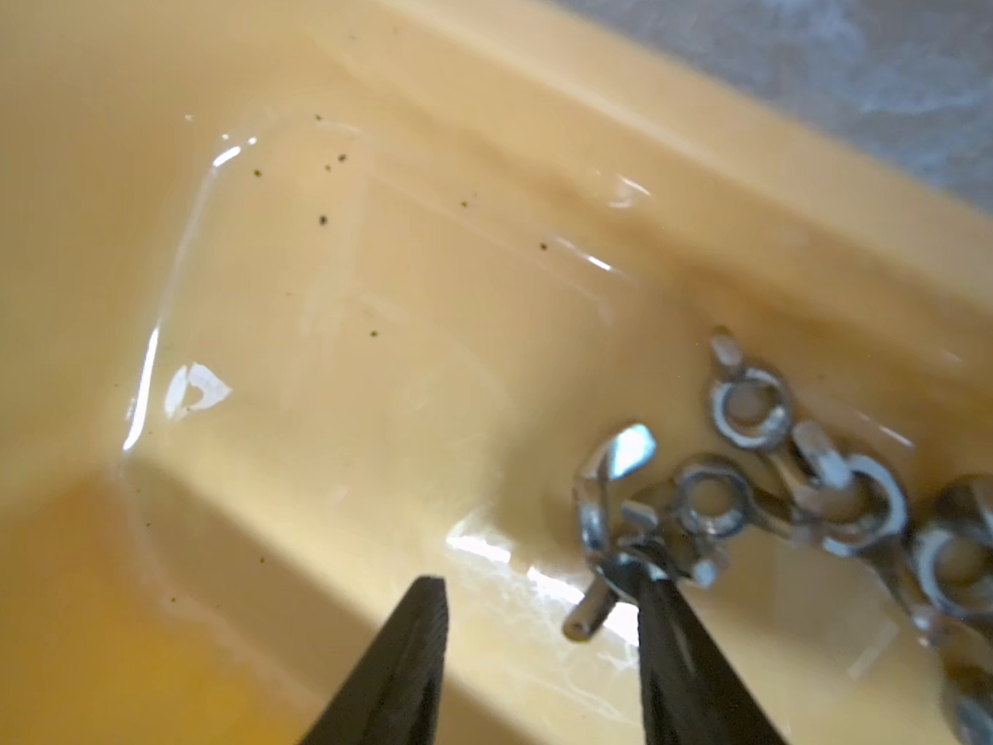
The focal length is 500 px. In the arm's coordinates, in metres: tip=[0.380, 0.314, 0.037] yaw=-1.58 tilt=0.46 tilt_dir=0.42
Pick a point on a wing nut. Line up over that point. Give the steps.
Wing nut: at (592, 517)
Where the gripper would land: (562, 560)
Offset right in the image ~ 0.007 m
Offset up in the image ~ 0.013 m
Image right, in the arm's axes = (cos(yaw), sin(yaw)) = (cos(-1.58), sin(-1.58)) = (-0.009, -1.000)
Image up, in the arm's axes = (-sin(yaw), cos(yaw)) = (1.000, -0.009)
Move = offset right * image right + offset up * image up = 0.007 * (-0.009, -1.000) + 0.013 * (1.000, -0.009) = (0.013, -0.007) m
Target = tip + move = (0.380, 0.314) + (0.013, -0.007) = (0.393, 0.307) m
Length of the move = sqrt(0.013**2 + (-0.007)**2) = 0.015 m
Lined up before moving (within 0.02 m)? 0.015 < 0.02, so yes
